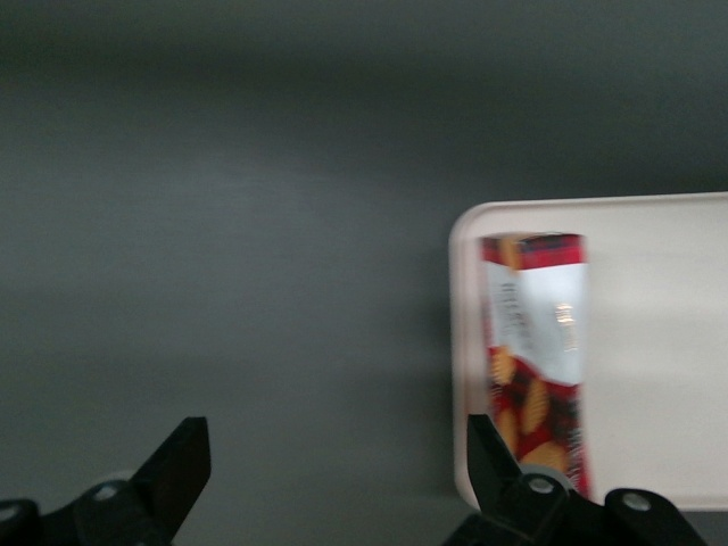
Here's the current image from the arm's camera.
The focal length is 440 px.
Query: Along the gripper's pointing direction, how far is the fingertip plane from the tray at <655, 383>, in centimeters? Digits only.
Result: 20.0
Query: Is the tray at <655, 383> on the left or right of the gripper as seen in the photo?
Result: right
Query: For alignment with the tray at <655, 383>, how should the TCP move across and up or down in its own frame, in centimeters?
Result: right by 26.0 / down by 7.2
